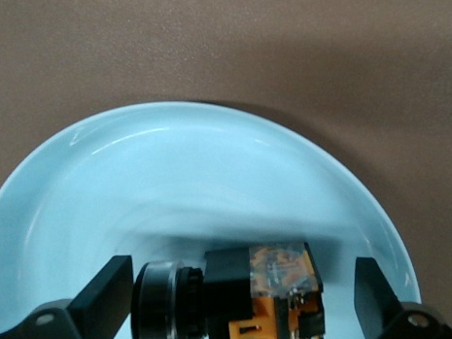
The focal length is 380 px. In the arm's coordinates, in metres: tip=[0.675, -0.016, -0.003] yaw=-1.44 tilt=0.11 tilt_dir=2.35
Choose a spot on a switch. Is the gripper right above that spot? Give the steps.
Switch: at (264, 301)
Going straight down, the gripper lands at: (243, 277)
Error right in the image ≈ 0.013 m
Error up in the image ≈ 0.010 m (measured in the arm's xy plane; from this camera angle, the point appears below the landing spot)
Image right, in the arm's axes = (cos(yaw), sin(yaw)) = (cos(-1.44), sin(-1.44)) = (0.130, -0.991)
Image up, in the arm's axes = (-sin(yaw), cos(yaw)) = (0.991, 0.130)
Move = error right × image right + error up × image up = 0.013 × (0.130, -0.991) + 0.010 × (0.991, 0.130) = (0.012, -0.012) m
New position = tip + move = (0.675, -0.016) + (0.012, -0.012) = (0.687, -0.028) m
Length of the move = √(0.012² + (-0.012)²) = 0.017 m
Lined up (within 0.02 m)? 0.017 < 0.02, so yes
